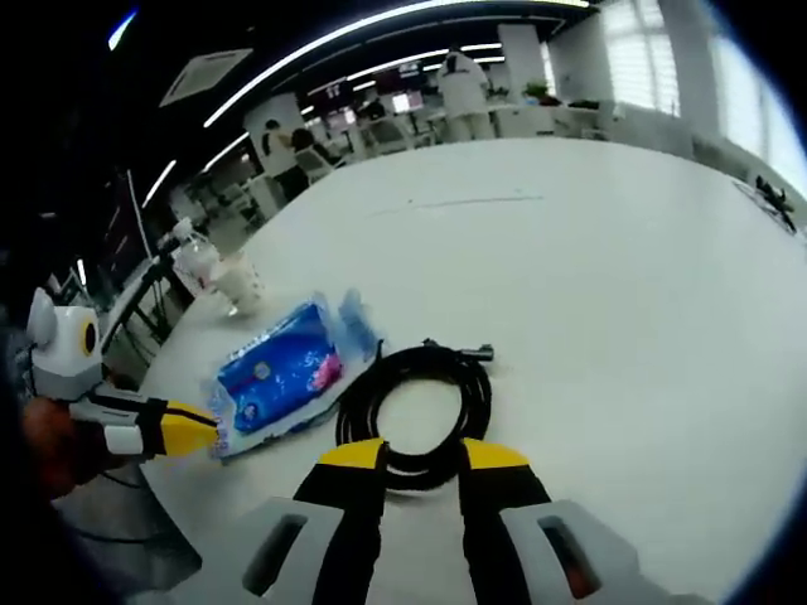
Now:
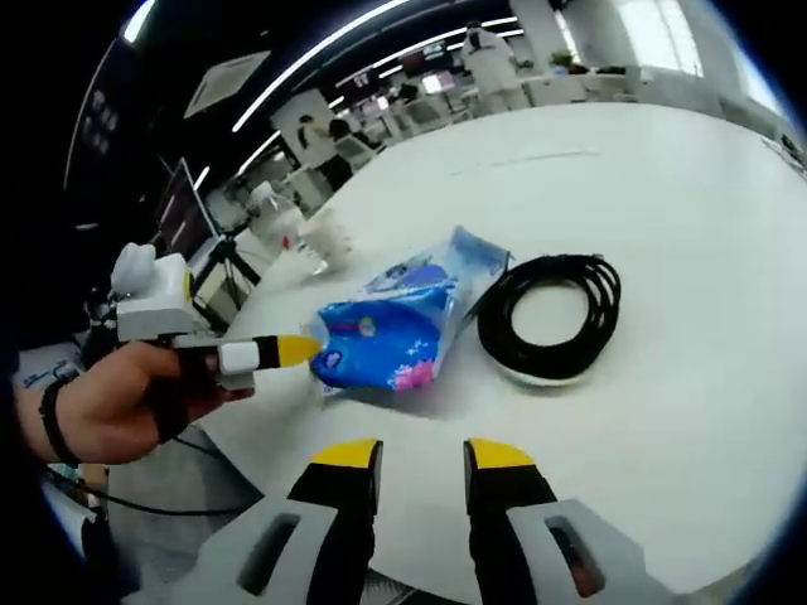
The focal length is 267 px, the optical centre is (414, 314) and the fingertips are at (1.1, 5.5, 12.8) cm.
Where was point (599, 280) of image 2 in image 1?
[474, 379]
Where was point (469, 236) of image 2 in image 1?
[356, 306]
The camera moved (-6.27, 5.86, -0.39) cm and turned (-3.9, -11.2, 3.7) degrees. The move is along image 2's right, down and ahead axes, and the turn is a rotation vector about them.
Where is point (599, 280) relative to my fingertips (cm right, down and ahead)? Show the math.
Same point in image 1: (474, 379)
Lens distortion: too large to triangulate
Estimated depth: about 16.5 cm
Right of the camera: about 13.9 cm
Down from the camera: about -2.6 cm
Offset = (right, down, depth) - fingertips = (13.9, -2.6, 16.5) - (1.1, 5.5, 12.8) = (12.8, -8.1, 3.7) cm
If I closed now, would that point be between the fingertips? no
